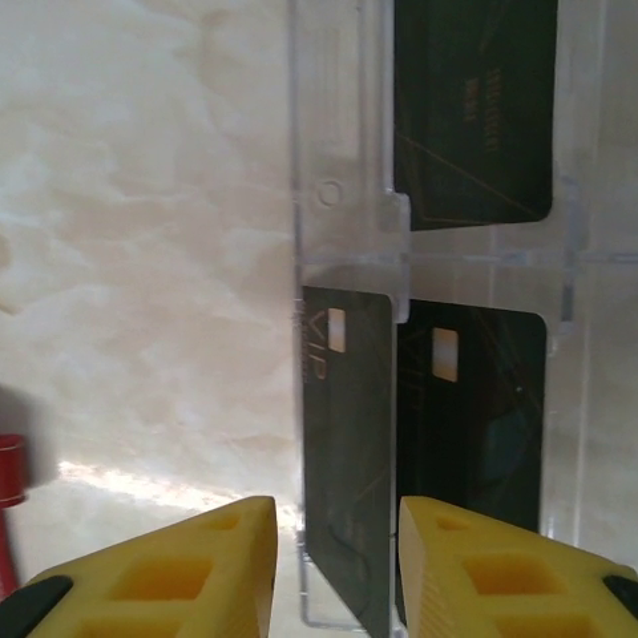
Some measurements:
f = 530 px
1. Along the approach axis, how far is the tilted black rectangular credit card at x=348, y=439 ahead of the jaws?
4.1cm
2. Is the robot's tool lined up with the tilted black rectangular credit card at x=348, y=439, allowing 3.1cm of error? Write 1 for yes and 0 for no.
1
